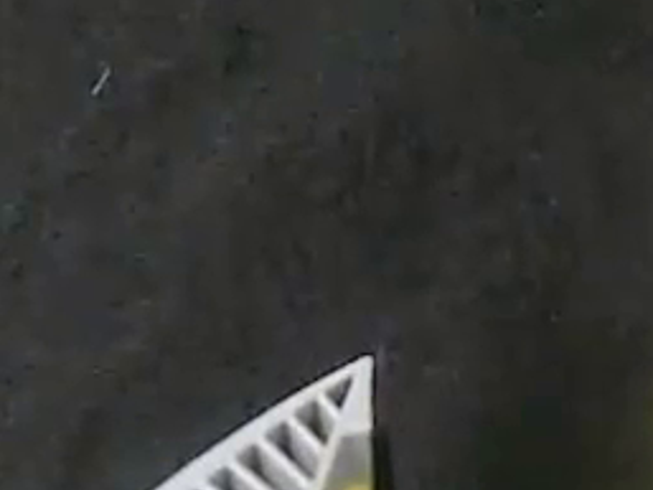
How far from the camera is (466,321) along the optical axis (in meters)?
0.147

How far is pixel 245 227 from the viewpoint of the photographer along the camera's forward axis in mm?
153

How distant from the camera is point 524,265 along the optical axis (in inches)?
5.79

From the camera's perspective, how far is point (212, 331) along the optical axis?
15.1 centimetres

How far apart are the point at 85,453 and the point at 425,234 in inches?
2.01

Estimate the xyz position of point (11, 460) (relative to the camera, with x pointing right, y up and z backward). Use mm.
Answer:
(-39, -27, -152)

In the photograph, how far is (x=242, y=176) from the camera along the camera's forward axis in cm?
15.4

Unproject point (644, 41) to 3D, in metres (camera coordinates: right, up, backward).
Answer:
(0.042, 0.027, -0.150)

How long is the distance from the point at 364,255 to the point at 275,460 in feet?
0.149

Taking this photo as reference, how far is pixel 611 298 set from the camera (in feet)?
0.476

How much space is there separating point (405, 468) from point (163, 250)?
4.2cm

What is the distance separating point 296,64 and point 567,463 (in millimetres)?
63

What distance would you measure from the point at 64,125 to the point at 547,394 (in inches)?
2.87

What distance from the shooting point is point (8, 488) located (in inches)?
5.95

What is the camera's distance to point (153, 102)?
0.158m

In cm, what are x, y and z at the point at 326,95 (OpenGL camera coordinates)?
(0.0, 2.0, -15.4)

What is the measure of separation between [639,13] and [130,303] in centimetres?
7.7

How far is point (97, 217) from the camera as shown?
0.156 m
